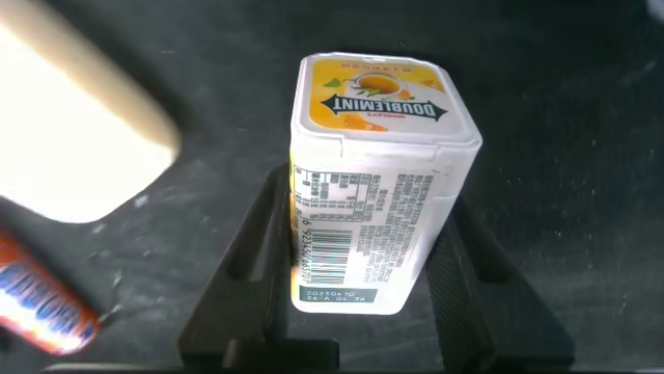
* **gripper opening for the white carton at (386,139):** 4.7 cm
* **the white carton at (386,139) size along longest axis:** 9.6 cm
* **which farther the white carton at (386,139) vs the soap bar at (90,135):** The soap bar
